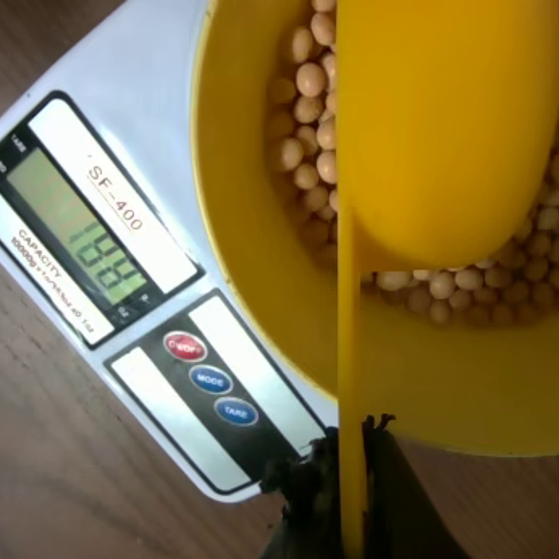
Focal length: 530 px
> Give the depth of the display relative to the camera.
roughly 0.164m
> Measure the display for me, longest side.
roughly 0.051m
